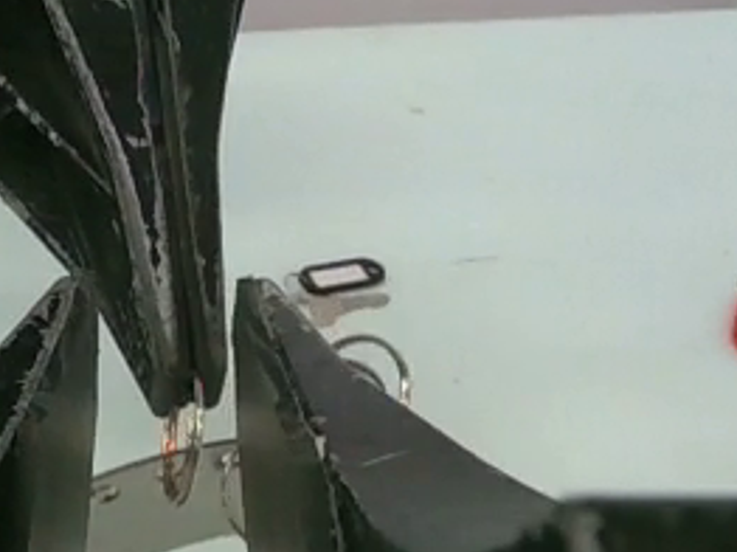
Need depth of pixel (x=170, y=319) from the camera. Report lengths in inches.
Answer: Estimated at 7.1 in.
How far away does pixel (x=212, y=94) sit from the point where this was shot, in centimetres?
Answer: 18.5 cm or so.
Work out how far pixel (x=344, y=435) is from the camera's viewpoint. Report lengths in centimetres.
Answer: 9.4 cm from the camera.
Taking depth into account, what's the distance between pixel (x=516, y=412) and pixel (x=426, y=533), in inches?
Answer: Around 19.3 in, point to point.
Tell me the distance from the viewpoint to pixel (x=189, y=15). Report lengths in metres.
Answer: I'd say 0.181 m.
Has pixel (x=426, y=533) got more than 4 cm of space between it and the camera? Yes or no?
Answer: yes
